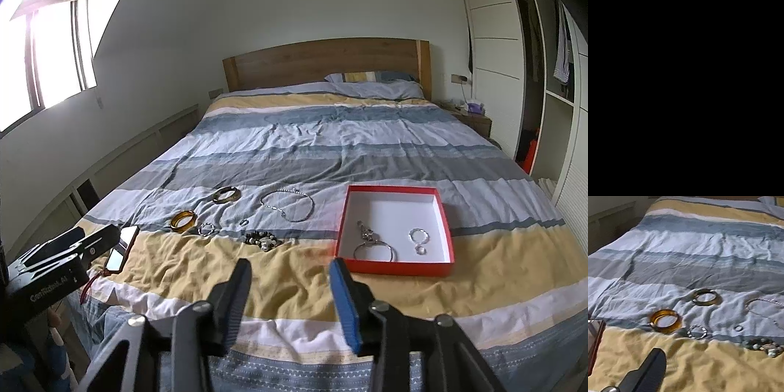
**point (x=604, y=245) further than 910 millimetres from cam
Reply YES or NO.**
YES

**what depth is point (x=731, y=273) at**
662 millimetres

**depth from camera for point (x=664, y=244)**
944 millimetres

**How much distance lies between point (x=715, y=296) and point (x=590, y=346), point to point?**
354 millimetres

**How far does point (x=619, y=276) sit from point (x=604, y=245)?**
1302 millimetres

**I'm trying to tell which is farther from the camera, point (x=619, y=276) or point (x=674, y=319).**
Point (x=619, y=276)

